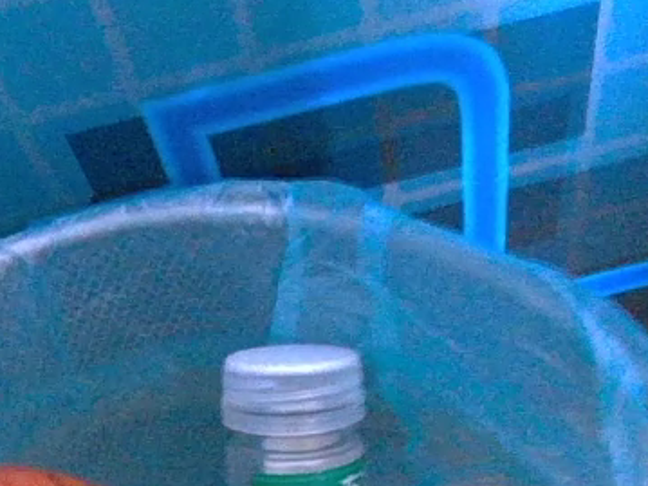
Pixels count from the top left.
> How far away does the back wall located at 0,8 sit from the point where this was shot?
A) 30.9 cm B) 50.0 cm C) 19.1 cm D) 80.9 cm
C
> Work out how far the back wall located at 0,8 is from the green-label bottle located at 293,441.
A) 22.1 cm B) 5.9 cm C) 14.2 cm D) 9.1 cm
C
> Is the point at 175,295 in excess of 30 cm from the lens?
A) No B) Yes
A
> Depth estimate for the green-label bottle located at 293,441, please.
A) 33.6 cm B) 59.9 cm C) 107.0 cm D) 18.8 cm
D
